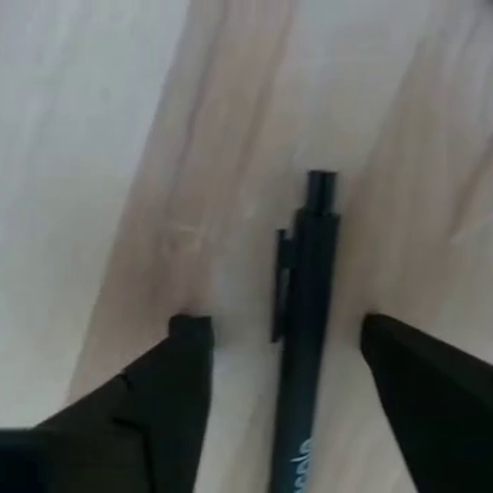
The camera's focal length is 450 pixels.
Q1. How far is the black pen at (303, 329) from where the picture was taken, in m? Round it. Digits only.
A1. 0.08

